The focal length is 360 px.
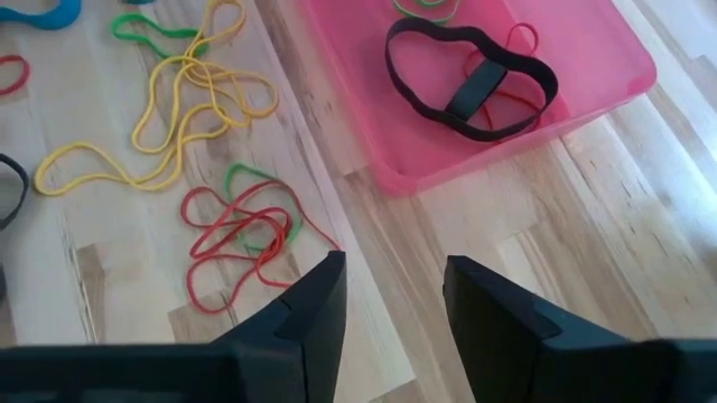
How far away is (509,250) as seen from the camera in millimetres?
253

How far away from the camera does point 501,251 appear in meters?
0.253

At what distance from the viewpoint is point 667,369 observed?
0.037 m

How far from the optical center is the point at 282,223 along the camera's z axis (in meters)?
0.249

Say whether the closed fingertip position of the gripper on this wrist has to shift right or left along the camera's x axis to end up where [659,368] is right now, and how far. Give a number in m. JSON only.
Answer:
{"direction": "right", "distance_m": 0.020}

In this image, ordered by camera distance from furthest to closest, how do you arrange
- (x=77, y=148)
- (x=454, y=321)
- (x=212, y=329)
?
(x=77, y=148)
(x=212, y=329)
(x=454, y=321)

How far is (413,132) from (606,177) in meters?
0.149

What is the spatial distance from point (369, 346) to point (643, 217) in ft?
0.722

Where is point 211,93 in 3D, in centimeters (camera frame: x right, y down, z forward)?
(-11.6, -8.2, 27.2)

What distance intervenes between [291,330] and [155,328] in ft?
0.700

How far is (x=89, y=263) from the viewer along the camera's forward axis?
0.236 metres

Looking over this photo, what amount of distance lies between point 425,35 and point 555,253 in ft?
0.645

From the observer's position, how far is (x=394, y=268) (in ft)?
0.806

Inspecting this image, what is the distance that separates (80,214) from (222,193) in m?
0.095

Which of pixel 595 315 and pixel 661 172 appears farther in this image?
pixel 661 172

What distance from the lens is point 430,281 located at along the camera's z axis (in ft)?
0.802

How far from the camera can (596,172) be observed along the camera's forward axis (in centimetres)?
27.2

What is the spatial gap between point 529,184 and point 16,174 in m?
0.364

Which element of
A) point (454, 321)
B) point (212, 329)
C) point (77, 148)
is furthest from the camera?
point (77, 148)

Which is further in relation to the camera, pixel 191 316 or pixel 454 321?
pixel 191 316

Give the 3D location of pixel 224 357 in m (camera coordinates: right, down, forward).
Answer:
(-0.014, 0.015, 0.035)

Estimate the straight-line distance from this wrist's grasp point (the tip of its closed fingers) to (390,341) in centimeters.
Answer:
14.3

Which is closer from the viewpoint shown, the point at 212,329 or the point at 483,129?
the point at 212,329

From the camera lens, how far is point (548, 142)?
277 mm

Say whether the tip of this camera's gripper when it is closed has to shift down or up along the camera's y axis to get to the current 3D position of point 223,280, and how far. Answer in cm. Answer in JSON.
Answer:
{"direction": "down", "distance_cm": 3.3}

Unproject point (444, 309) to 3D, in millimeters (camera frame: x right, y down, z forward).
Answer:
(52, 71, 240)

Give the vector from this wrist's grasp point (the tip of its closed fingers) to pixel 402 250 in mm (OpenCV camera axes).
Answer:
(15, 14, 140)
